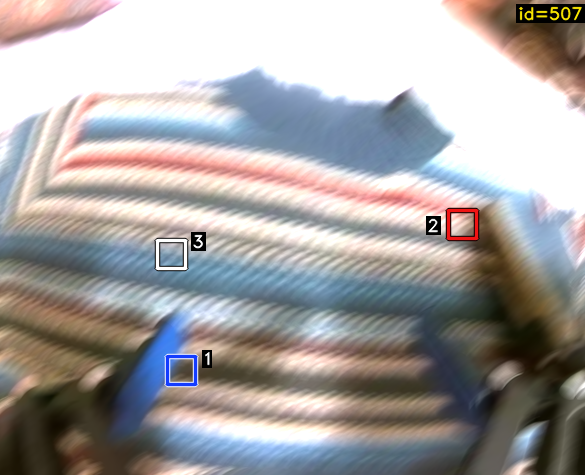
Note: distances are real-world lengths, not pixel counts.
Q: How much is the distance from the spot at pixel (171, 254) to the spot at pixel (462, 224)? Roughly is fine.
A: 190mm
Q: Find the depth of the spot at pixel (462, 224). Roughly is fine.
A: 182mm
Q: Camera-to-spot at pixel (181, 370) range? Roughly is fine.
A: 135mm
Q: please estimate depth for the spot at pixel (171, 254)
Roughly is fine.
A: 155mm
